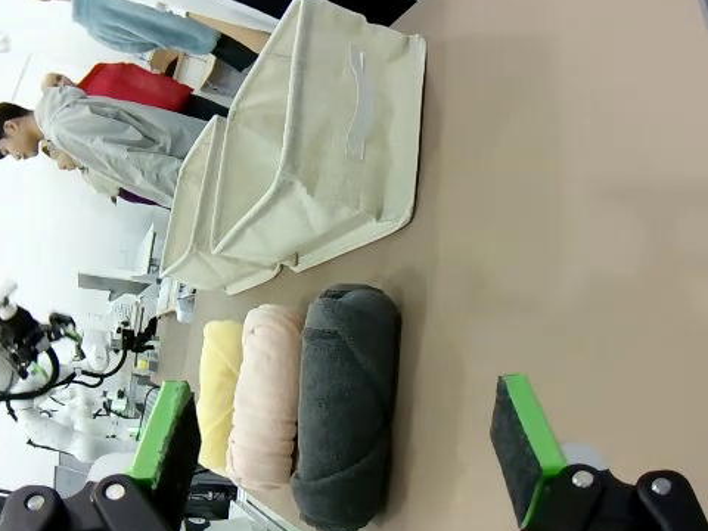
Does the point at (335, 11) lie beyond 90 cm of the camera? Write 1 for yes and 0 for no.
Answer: 0
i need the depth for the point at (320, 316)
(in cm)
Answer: 43.7
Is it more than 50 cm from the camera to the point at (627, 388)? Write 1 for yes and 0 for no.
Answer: 0
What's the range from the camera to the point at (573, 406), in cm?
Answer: 29.2
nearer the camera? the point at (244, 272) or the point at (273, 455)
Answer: point at (273, 455)
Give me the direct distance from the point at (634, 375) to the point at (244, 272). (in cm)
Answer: 59.5
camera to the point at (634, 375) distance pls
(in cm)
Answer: 25.9
